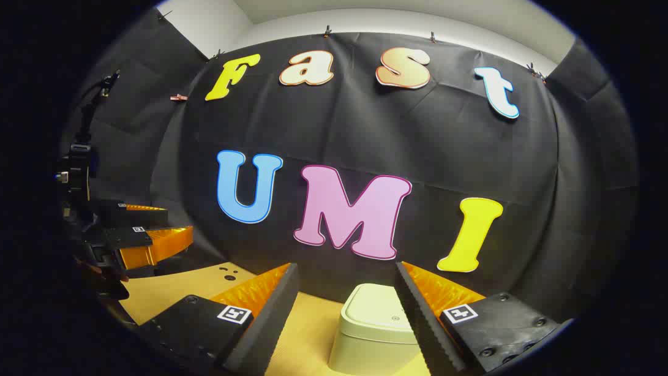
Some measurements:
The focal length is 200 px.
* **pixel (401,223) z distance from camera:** 21 cm
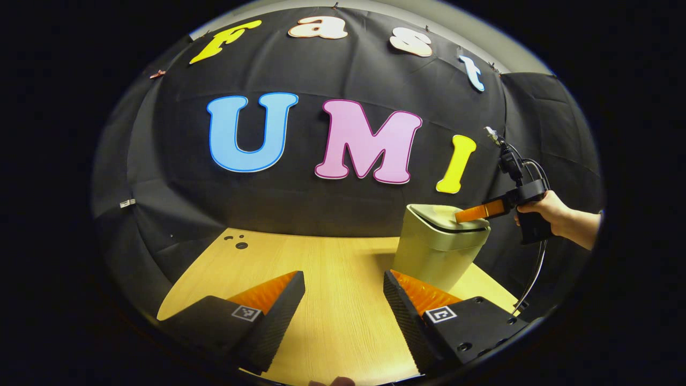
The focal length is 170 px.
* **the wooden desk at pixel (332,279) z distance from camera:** 47 cm
